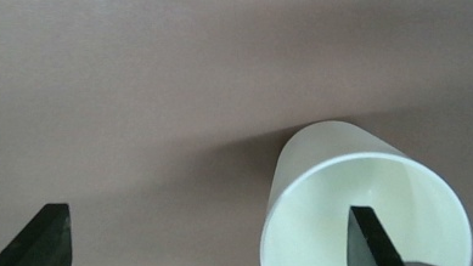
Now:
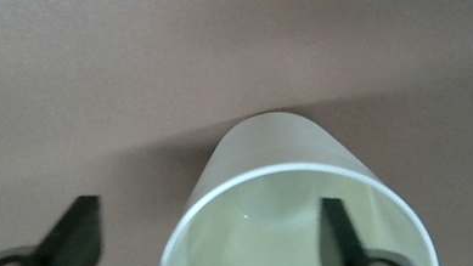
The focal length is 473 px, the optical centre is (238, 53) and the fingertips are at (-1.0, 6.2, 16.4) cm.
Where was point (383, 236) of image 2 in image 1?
[425, 232]
